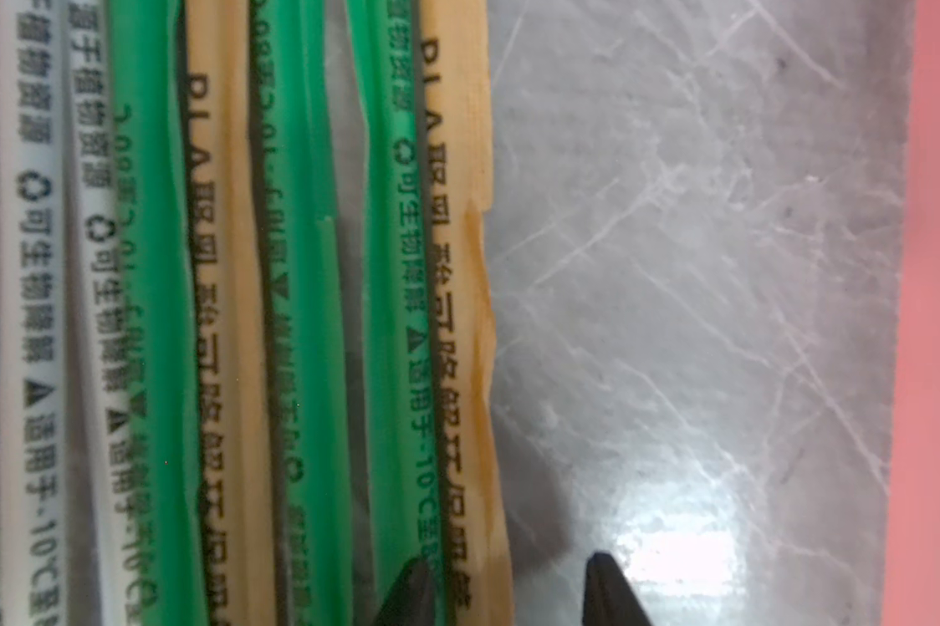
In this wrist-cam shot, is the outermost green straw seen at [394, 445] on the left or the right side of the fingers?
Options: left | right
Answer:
left
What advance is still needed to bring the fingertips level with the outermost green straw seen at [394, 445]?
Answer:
1.0cm
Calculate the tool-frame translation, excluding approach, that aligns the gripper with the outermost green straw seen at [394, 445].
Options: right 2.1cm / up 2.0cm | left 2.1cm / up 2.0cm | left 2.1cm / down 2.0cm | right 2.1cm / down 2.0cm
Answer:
left 2.1cm / up 2.0cm
